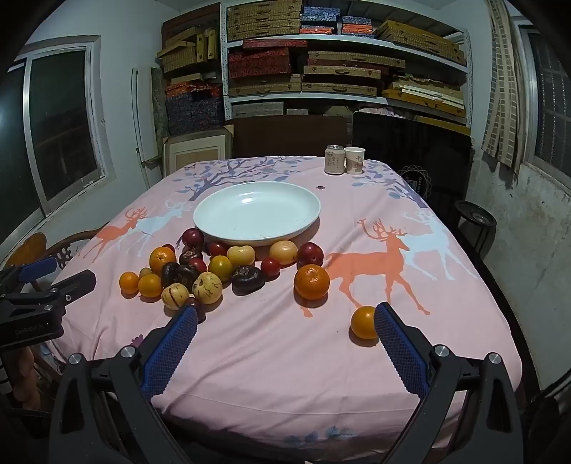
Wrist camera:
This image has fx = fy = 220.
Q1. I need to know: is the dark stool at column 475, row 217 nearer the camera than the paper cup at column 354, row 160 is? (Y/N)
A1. N

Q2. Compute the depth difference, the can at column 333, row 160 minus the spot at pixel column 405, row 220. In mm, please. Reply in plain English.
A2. The can at column 333, row 160 is 222mm farther back.

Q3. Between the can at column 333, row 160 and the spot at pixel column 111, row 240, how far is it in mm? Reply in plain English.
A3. Estimated: 669mm.

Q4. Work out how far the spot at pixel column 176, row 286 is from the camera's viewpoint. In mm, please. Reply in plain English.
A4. The camera is 257mm from the spot at pixel column 176, row 286.

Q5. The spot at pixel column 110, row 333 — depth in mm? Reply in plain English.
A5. Looks like 207mm.

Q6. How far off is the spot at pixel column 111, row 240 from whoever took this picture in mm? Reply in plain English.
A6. It's 401mm away.

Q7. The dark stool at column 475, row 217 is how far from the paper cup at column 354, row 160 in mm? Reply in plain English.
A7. Straight line: 1095mm.

